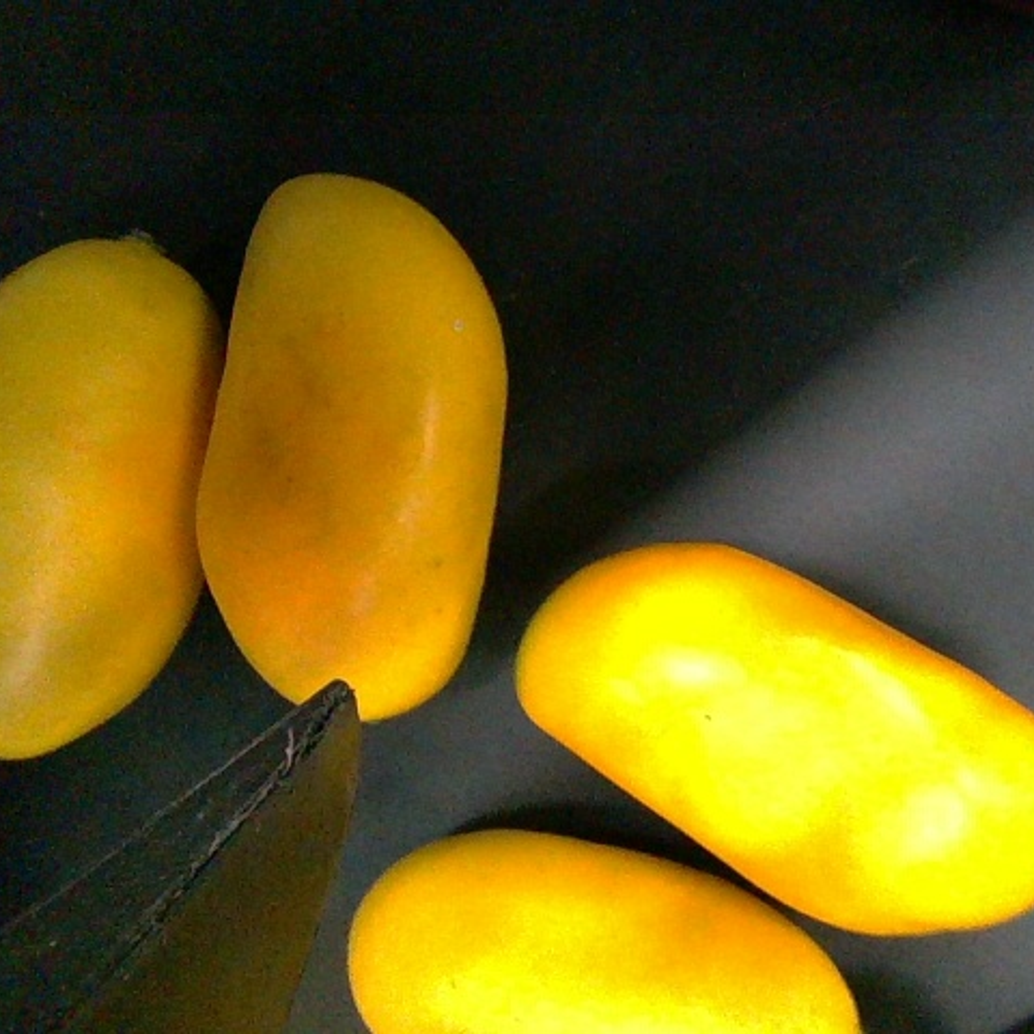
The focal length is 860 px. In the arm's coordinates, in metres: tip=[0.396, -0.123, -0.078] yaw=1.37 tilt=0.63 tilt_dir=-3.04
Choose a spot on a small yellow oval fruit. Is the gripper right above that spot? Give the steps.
Small yellow oval fruit: pixel (498, 931)
Spot straight below the gripper: (751, 673)
Offset right in the picture ≈ -0.050 m
Offset up in the picture ≈ -0.054 m
Picture right, in the arm's axes = (cos(yaw), sin(yaw)) = (cos(1.37), sin(1.37)) = (0.199, 0.980)
Picture up, in the arm's axes = (-sin(yaw), cos(yaw)) = (-0.980, 0.199)
Move = offset right × picture right + offset up × picture up = -0.050 × (0.199, 0.980) + (-0.054) × (-0.980, 0.199) = (0.043, -0.060) m
Goal = tip + move = (0.396, -0.123) + (0.043, -0.060) = (0.439, -0.183) m
Length of the move = √(0.043² + (-0.060)²) = 0.074 m
Lined up (within 0.02 m)? 0.074 ≥ 0.02, so no
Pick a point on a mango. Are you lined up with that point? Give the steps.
Mango: pixel (360, 421)
Spot straight below the gripper: (751, 673)
Offset right in the picture ≈ -0.074 m
Offset up in the picture ≈ 0.047 m
Picture right, in the arm's axes = (cos(yaw), sin(yaw)) = (cos(1.37), sin(1.37)) = (0.199, 0.980)
Picture up, in the arm's axes = (-sin(yaw), cos(yaw)) = (-0.980, 0.199)
Move = offset right × picture right + offset up × picture up = -0.074 × (0.199, 0.980) + 0.047 × (-0.980, 0.199) = (-0.061, -0.063) m
Goal = tip + move = (0.396, -0.123) + (-0.061, -0.063) = (0.335, -0.186) m
Length of the move = √((-0.061)² + (-0.063)²) = 0.088 m
Lined up (within 0.02 m)? 0.088 ≥ 0.02, so no
